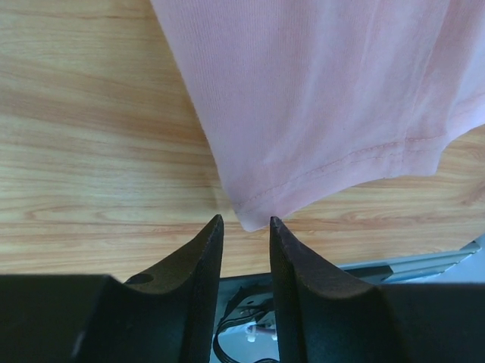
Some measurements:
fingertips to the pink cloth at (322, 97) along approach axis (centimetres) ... 1.3
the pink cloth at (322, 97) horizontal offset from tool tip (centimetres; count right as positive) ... +2.9
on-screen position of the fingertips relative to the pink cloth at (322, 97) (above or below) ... below
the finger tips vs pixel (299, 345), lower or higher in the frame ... higher
